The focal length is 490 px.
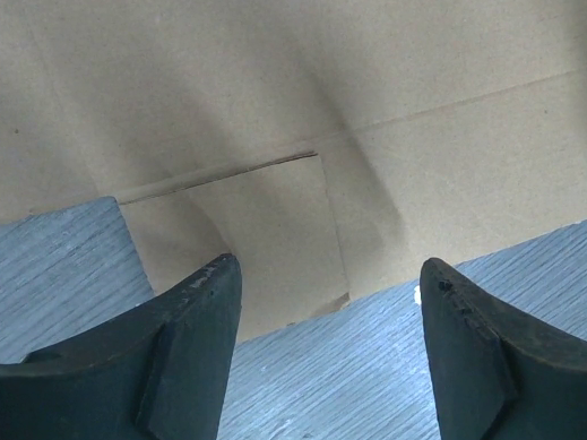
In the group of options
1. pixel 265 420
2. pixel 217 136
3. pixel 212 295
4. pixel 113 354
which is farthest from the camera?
pixel 265 420

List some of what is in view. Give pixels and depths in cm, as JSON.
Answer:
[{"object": "box", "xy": [309, 45], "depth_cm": 13.5}]

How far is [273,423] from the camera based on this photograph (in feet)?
0.605

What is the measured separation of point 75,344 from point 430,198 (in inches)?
4.60

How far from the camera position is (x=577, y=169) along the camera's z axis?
6.73 inches

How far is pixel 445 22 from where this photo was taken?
0.140 meters

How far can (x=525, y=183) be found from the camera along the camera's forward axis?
0.168 meters

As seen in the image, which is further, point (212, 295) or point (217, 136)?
point (217, 136)

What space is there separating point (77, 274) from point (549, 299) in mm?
175

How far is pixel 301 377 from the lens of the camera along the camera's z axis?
179 mm

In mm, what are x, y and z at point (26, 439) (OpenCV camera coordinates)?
(-28, 23, 55)

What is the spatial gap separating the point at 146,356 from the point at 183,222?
71 millimetres

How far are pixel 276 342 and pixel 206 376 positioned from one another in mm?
60

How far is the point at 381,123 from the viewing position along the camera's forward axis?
0.148m

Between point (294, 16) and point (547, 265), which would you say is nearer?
point (294, 16)

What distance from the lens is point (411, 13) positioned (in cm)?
13.7

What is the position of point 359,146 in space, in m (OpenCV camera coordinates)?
(0.021, -0.023, 0.150)

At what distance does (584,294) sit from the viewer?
0.649 feet
